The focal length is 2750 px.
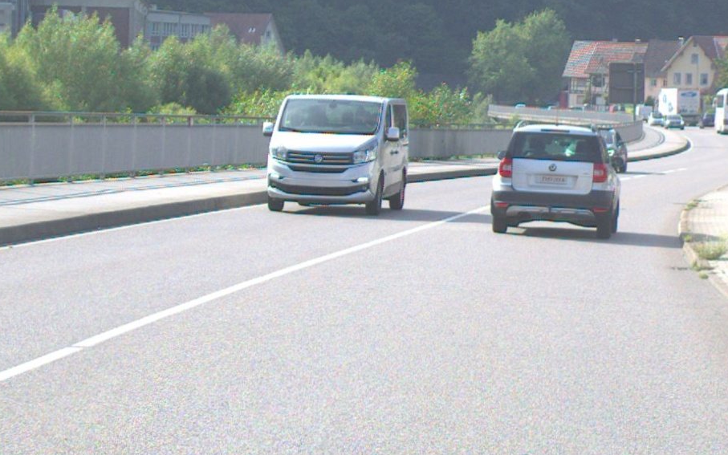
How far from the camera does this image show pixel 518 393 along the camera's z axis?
15267mm

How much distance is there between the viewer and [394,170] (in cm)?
4527

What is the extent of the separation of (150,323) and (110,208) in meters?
17.3

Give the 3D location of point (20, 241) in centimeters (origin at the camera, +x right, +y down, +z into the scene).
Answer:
(-357, 15, 2865)

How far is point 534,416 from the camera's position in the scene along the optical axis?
14.2m

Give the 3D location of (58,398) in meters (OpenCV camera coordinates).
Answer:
(-1.57, 0.87, 14.13)

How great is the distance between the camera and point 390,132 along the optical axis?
4529cm

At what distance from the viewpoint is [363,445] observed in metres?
12.6

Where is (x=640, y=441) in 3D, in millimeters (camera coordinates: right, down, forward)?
(1320, 1018, 13154)

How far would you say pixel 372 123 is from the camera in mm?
45381

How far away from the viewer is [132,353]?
16.8 meters

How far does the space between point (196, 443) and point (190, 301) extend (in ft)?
27.9

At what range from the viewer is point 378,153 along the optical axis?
148ft

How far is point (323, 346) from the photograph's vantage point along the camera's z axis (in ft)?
58.4
